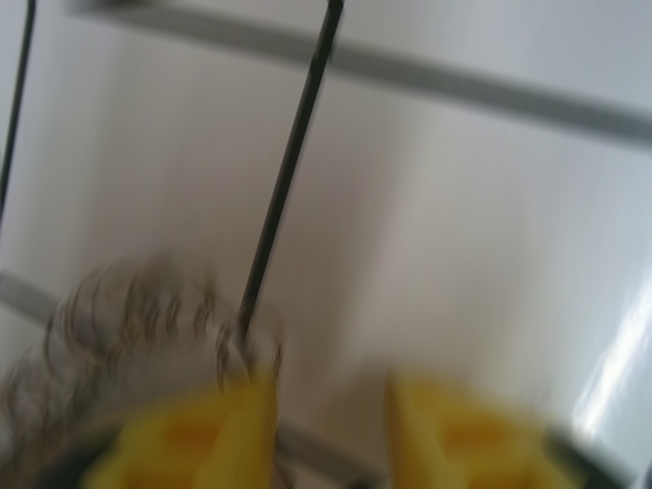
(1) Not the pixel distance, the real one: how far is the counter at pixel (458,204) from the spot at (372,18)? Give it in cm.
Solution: roughly 4.8 cm
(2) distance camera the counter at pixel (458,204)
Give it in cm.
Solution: roughly 9.1 cm
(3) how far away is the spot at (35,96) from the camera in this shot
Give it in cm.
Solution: roughly 12.9 cm
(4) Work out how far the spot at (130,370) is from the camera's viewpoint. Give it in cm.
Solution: roughly 12.5 cm
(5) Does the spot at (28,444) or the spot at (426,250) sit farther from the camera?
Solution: the spot at (28,444)
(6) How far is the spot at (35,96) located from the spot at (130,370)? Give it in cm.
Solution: roughly 9.4 cm
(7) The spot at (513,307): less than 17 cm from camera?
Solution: yes
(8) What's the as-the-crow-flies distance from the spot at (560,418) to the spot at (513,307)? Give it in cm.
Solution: roughly 2.7 cm
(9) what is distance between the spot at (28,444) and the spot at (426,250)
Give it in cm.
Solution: roughly 15.4 cm
